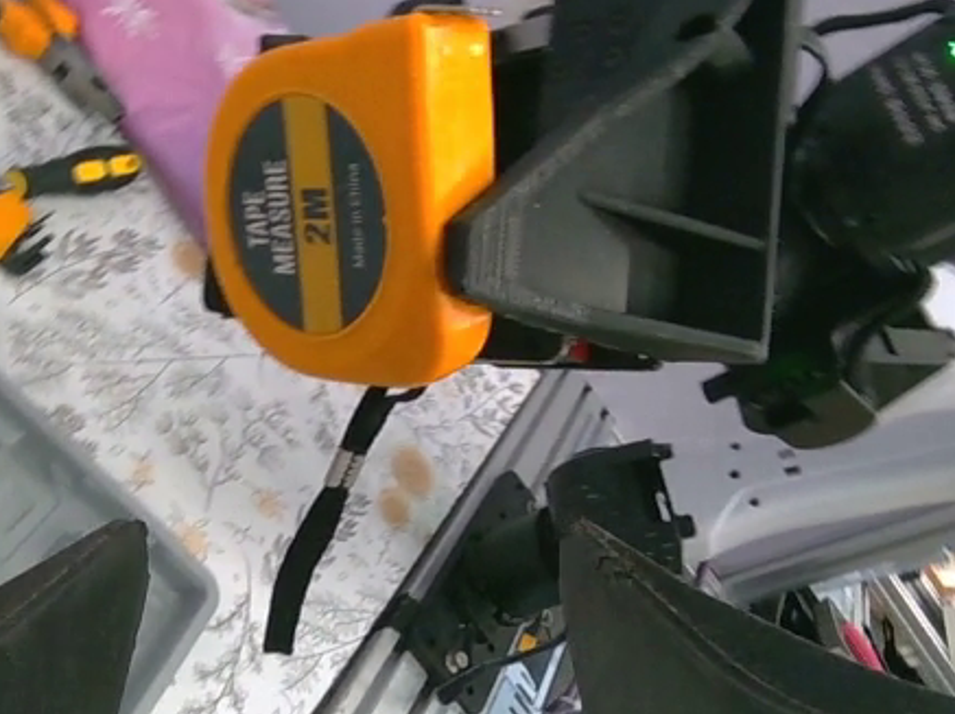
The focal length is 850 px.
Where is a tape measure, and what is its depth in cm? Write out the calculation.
Position in the image: (352, 143)
Edges: (349, 33), (349, 381)
Span in the image = 381 - 33 = 348 px
True span ≈ 5.6 cm
Depth = focal length · true span / span in the image = 850 · 5.6 / 348 = 13.7 cm
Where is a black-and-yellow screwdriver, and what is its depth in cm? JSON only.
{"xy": [105, 167], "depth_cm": 47.4}
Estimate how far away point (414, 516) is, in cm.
56.8
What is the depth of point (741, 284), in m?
0.173
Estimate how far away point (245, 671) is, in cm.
42.5
